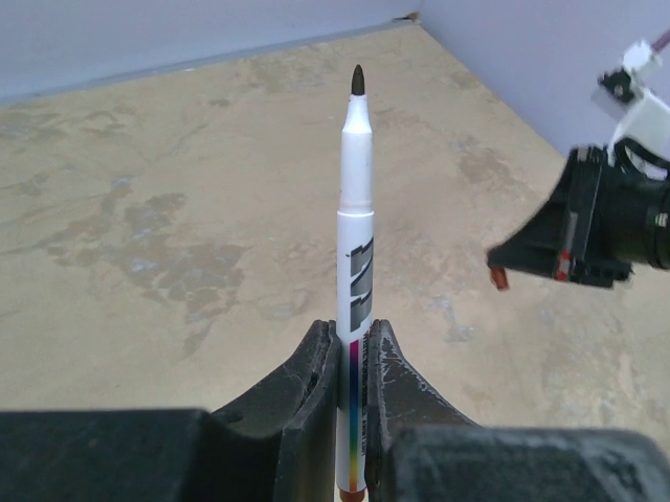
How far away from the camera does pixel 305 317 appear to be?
0.42 m

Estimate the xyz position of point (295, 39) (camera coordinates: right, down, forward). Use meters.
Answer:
(-0.056, -0.314, 0.677)

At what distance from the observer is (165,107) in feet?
1.77

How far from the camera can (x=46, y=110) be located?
501 millimetres

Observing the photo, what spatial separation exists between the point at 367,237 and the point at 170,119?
475 millimetres

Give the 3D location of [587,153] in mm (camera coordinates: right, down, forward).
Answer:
(174, -67, 293)

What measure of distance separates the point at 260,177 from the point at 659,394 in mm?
491

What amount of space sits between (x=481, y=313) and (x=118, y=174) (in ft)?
1.30

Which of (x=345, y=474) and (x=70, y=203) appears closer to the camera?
(x=345, y=474)

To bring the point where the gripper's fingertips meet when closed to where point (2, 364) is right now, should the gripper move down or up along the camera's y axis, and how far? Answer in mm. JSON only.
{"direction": "down", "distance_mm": 59}

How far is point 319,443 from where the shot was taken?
7.3 centimetres

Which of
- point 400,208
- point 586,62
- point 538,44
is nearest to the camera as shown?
point 400,208

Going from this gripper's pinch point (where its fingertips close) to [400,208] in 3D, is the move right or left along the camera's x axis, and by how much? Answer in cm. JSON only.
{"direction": "right", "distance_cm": 6.9}

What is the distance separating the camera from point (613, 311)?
1.625 feet

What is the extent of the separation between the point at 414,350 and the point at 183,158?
0.32m

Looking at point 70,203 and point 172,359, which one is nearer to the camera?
point 172,359

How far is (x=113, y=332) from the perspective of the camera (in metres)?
0.39

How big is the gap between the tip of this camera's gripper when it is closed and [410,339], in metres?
0.29

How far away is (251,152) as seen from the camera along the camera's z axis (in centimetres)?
52.5

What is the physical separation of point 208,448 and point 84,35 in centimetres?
60.6

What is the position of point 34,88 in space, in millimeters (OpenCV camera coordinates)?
(-327, -178, 526)

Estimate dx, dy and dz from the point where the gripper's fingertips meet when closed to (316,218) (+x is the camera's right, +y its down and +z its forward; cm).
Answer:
(-2.6, -6.1, 34.2)

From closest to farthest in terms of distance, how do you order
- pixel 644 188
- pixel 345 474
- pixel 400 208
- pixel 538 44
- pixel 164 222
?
pixel 345 474, pixel 644 188, pixel 164 222, pixel 400 208, pixel 538 44

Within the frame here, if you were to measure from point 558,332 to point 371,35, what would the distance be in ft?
1.74

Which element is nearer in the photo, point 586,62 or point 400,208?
point 400,208

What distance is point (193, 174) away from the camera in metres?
0.49

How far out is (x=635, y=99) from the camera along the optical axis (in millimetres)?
290
